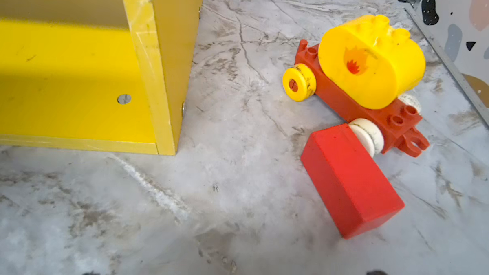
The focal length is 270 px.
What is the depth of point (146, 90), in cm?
14.7
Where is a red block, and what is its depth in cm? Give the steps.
Pixel: (360, 198)
Edges: (320, 196), (373, 161)
Apparent size = sqrt((373 - 320)**2 + (196 - 161)**2) = 64 px
Actual size ~ 3.8 cm
Distance = focal length * actual size / apparent size = 270 * 3.8 / 64 = 16.0 cm
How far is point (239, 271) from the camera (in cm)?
15.2
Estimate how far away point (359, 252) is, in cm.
16.2
